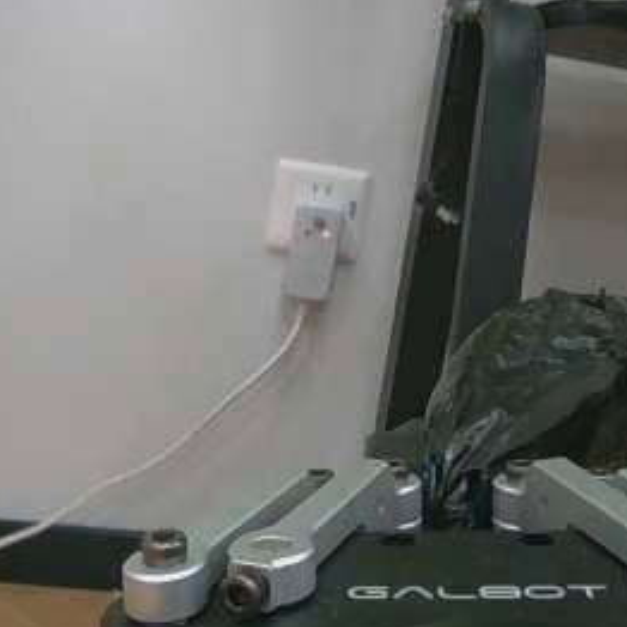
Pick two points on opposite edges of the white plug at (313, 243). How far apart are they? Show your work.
Actual span ≈ 8.7 cm
Opposite edges: (303, 300), (321, 206)
Apparent span = √((321 − 303)² + (300 − 206)²) = 96 px
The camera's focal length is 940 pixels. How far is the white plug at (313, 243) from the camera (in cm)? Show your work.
Distance = focal length × actual span / apparent span = 940 × 8.7 / 96 = 85.2 cm
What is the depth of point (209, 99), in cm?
85.3
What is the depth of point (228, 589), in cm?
14.7
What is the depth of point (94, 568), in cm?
89.8
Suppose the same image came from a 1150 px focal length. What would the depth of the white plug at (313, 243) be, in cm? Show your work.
Distance = focal length × actual span / apparent span = 1150 × 8.7 / 96 = 104.2 cm
